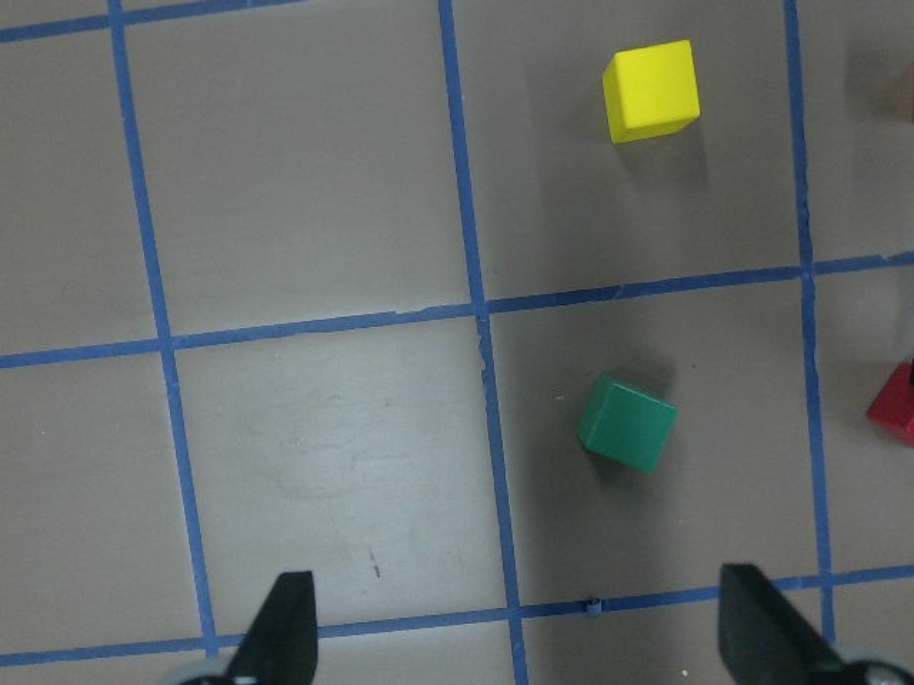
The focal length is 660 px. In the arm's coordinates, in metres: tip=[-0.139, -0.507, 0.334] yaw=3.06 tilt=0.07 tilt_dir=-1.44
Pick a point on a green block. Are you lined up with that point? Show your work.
Green block: at (626, 424)
Where the gripper would land: (487, 399)
Gap right in the picture ≈ 0.094 m
Gap up in the picture ≈ -0.012 m
Picture right, in the arm's axes = (cos(yaw), sin(yaw)) = (cos(3.06), sin(3.06)) = (-0.997, 0.082)
Picture up, in the arm's axes = (-sin(yaw), cos(yaw)) = (-0.082, -0.997)
Move = gap right * picture right + gap up * picture up = 0.094 * (-0.997, 0.082) + (-0.012) * (-0.082, -0.997) = (-0.093, 0.020) m
New position = tip + move = (-0.139, -0.507) + (-0.093, 0.020) = (-0.232, -0.487) m
Distance to move = sqrt((-0.093)^2 + 0.020^2) = 0.095 m
Lined up (within 0.02 m)? 0.095 >= 0.02, so no
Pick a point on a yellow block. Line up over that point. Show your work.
Yellow block: at (649, 82)
Where the gripper would land: (487, 399)
Gap right in the picture ≈ 0.109 m
Gap up in the picture ≈ 0.216 m
Picture right, in the arm's axes = (cos(yaw), sin(yaw)) = (cos(3.06), sin(3.06)) = (-0.997, 0.082)
Picture up, in the arm's axes = (-sin(yaw), cos(yaw)) = (-0.082, -0.997)
Move = gap right * picture right + gap up * picture up = 0.109 * (-0.997, 0.082) + 0.216 * (-0.082, -0.997) = (-0.126, -0.206) m
New position = tip + move = (-0.139, -0.507) + (-0.126, -0.206) = (-0.265, -0.713) m
Distance to move = sqrt((-0.126)^2 + (-0.206)^2) = 0.241 m
Lined up before moving (within 0.02 m)? 0.241 >= 0.02, so no
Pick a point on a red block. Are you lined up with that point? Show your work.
Red block: at (887, 417)
Where the gripper would land: (487, 399)
Gap right in the picture ≈ 0.290 m
Gap up in the picture ≈ -0.014 m
Picture right, in the arm's axes = (cos(yaw), sin(yaw)) = (cos(3.06), sin(3.06)) = (-0.997, 0.082)
Picture up, in the arm's axes = (-sin(yaw), cos(yaw)) = (-0.082, -0.997)
Move = gap right * picture right + gap up * picture up = 0.290 * (-0.997, 0.082) + (-0.014) * (-0.082, -0.997) = (-0.288, 0.038) m
New position = tip + move = (-0.139, -0.507) + (-0.288, 0.038) = (-0.427, -0.469) m
Distance to move = sqrt((-0.288)^2 + 0.038^2) = 0.290 m
Lined up (within 0.02 m)? 0.290 >= 0.02, so no
